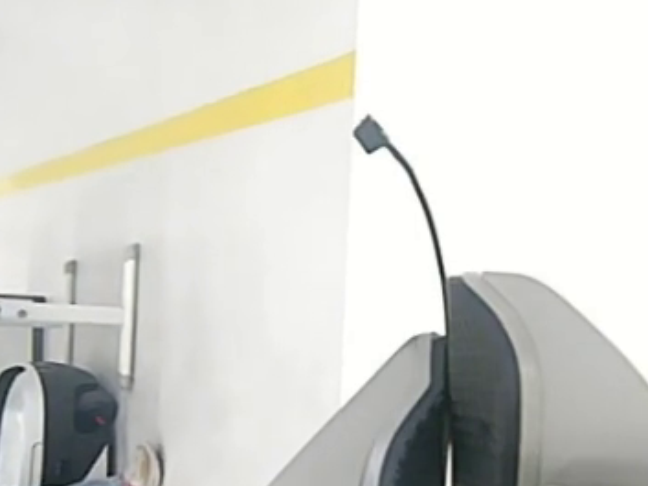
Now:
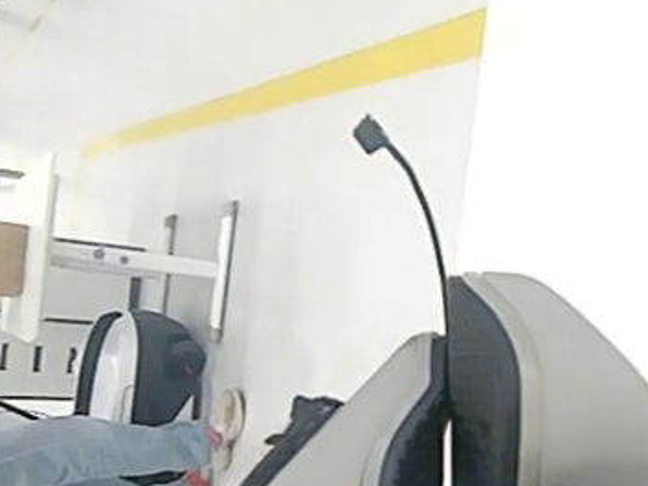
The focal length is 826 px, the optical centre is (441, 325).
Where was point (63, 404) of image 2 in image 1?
out of view
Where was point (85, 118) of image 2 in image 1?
out of view
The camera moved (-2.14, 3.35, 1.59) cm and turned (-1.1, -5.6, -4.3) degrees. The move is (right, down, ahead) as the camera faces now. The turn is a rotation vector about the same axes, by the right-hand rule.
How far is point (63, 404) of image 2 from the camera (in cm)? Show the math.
In image 1: out of view, so can't triangulate
Estimated depth ≈ 321.5 cm
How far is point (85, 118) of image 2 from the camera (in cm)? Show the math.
In image 1: out of view, so can't triangulate
Estimated depth ≈ 454.2 cm
